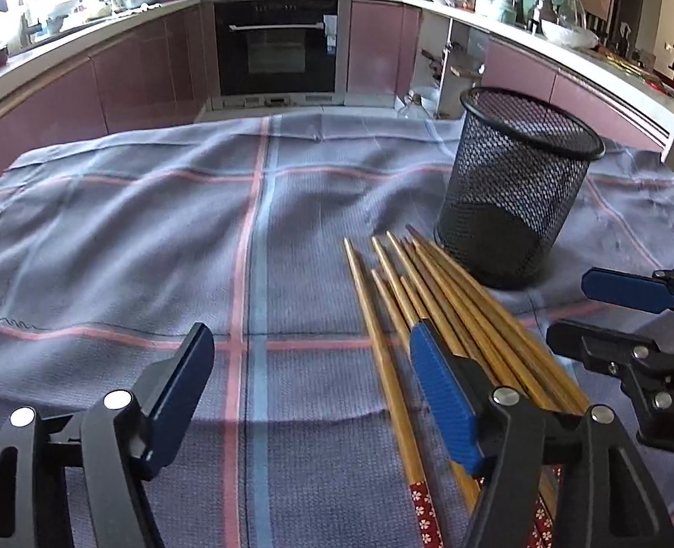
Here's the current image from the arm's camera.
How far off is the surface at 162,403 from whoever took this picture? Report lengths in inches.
About 2.9in
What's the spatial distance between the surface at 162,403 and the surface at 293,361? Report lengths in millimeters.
About 89mm
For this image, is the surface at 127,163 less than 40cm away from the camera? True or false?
True
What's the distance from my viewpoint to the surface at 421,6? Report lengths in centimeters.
About 144.2cm
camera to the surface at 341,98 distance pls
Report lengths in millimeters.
About 2151mm
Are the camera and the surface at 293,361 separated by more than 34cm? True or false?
False
